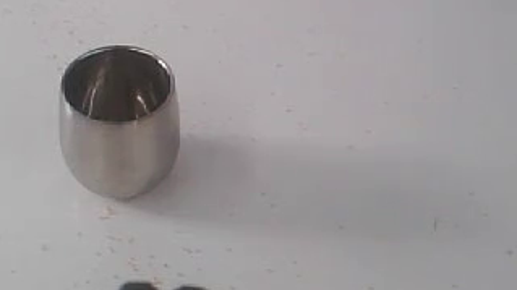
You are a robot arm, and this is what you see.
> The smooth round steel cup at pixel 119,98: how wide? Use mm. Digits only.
70
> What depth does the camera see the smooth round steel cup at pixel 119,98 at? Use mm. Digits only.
507
